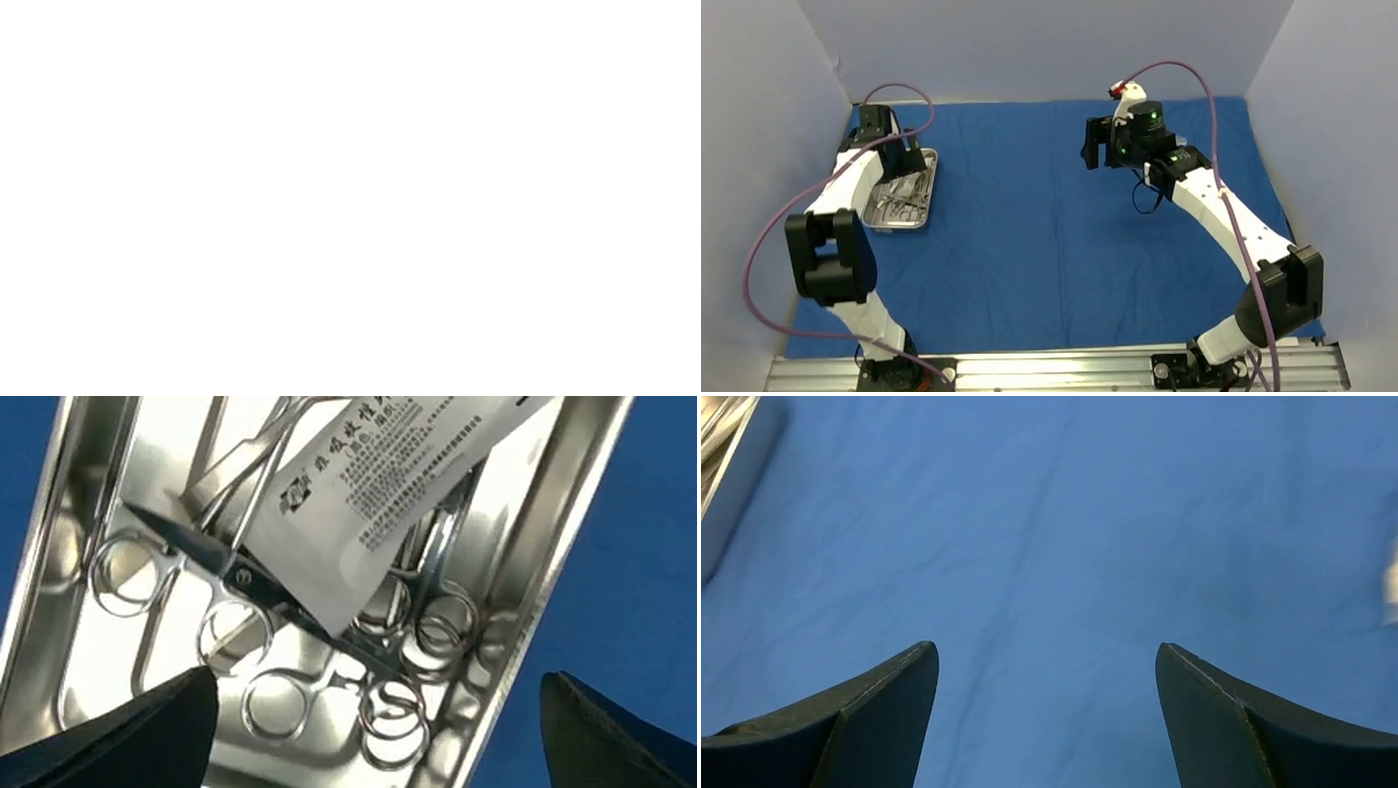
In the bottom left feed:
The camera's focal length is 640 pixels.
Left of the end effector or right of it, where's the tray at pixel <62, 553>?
left
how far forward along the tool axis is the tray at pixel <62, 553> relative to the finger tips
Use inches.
about 3 in
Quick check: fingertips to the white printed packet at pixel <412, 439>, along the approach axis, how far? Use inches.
about 4 in
